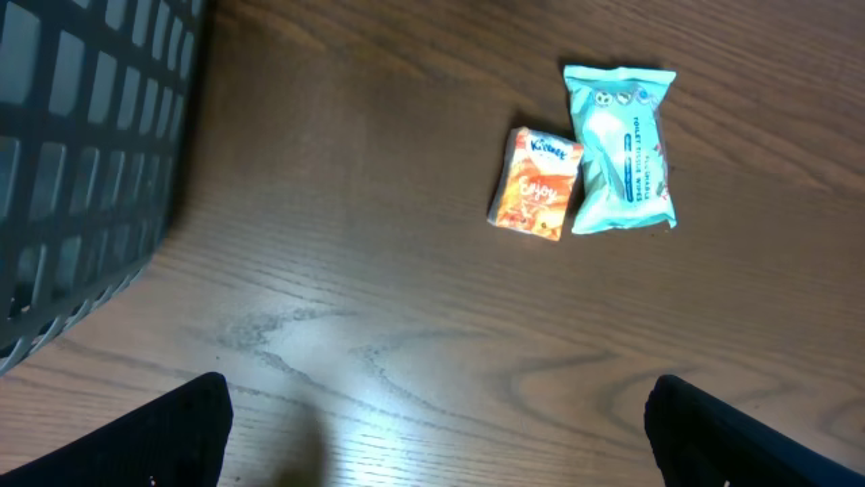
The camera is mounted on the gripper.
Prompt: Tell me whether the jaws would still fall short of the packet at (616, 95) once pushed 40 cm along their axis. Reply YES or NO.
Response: NO

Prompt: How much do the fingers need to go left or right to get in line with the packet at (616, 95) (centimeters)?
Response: 13.1 right

